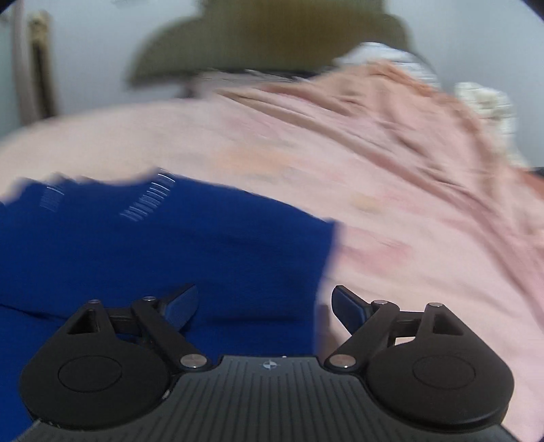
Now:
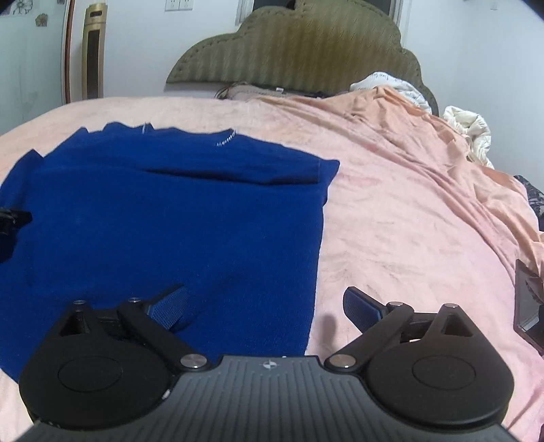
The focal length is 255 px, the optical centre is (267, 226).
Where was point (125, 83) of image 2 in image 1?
[83, 91]
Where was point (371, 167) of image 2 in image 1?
[391, 214]
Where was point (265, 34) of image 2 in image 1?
[231, 12]
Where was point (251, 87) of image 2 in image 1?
[219, 74]
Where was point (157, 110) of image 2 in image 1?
[87, 137]
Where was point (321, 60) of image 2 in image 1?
[299, 33]
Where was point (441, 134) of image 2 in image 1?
[463, 122]
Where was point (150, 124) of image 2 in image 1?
[64, 174]
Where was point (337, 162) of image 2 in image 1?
[338, 224]
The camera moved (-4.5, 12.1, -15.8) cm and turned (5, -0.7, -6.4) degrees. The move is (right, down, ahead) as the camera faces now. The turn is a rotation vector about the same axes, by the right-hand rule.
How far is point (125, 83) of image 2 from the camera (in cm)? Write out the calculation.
In image 1: (83, 91)
Lens distortion: too large to triangulate
Estimated depth ≈ 123.5 cm
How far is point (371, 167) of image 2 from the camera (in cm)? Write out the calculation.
In image 1: (391, 214)
Lens distortion: too large to triangulate
Estimated depth ≈ 39.3 cm
